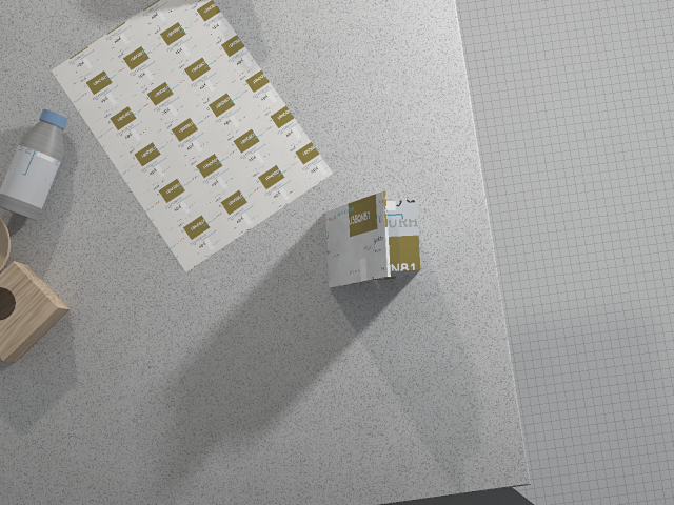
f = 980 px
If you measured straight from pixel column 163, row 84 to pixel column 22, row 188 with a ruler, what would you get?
approximately 208 millimeters

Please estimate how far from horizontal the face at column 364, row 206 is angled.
approximately 63°

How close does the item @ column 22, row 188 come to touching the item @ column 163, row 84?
approximately 21 millimeters

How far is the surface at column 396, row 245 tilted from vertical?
approximately 90°

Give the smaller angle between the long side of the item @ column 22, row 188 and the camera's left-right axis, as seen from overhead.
approximately 70°

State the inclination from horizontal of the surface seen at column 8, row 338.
approximately 0°

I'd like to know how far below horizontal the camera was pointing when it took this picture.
approximately 84°

